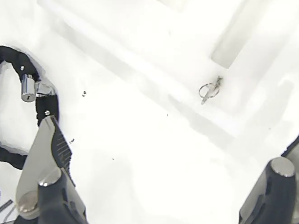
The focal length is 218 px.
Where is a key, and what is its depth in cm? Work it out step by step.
Position in the image: (210, 89)
Opposite edges: (200, 96), (222, 81)
Size in pixels = √((222 - 200)² + (96 - 81)²) = 27 px
True size ≈ 2.8 cm
Distance from the camera = focal length × true size / size in pixels = 218 × 2.8 / 27 = 22.6 cm
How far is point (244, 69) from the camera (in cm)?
21.4
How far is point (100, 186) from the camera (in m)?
0.336
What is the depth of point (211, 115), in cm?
26.1
